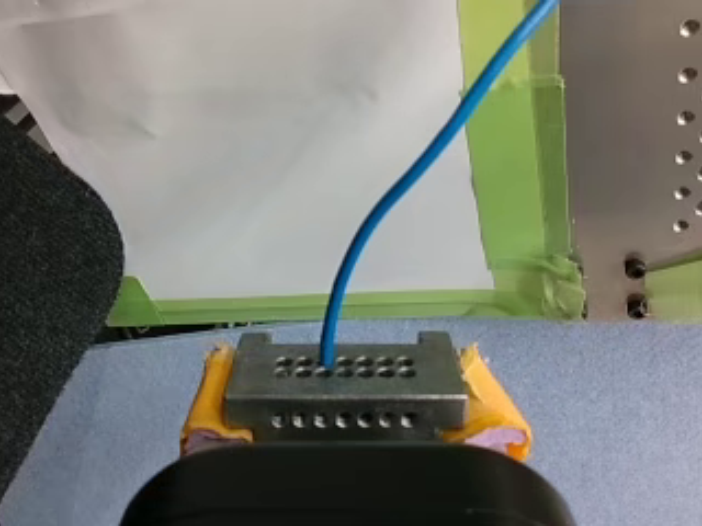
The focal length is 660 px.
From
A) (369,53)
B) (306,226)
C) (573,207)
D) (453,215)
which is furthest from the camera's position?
(306,226)

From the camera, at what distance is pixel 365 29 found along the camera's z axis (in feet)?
0.96

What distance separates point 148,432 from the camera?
0.52 m

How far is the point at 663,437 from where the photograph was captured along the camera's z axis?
0.46 meters

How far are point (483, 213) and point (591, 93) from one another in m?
0.08

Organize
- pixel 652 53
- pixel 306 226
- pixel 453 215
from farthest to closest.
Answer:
pixel 306 226, pixel 453 215, pixel 652 53

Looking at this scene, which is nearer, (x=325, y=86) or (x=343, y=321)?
(x=325, y=86)

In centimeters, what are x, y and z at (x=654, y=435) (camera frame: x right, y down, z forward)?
(20.9, 11.9, 46.0)

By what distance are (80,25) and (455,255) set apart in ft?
0.77

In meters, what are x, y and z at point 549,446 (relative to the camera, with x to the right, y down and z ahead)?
(0.142, 0.131, 0.476)

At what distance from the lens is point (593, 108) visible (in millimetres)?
296

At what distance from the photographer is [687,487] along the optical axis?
47.9 centimetres

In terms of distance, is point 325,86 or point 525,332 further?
point 525,332

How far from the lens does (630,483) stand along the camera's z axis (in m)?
0.48

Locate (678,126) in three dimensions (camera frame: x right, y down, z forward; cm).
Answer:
(14.1, -5.9, 29.2)

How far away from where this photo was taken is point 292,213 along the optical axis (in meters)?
0.38

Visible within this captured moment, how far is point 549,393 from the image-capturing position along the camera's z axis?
0.45m

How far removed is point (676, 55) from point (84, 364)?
431 millimetres

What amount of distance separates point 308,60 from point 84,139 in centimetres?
16.9

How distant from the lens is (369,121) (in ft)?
1.07

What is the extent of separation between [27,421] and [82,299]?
0.08m

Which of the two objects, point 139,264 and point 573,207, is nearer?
point 573,207

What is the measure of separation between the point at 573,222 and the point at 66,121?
0.30 meters
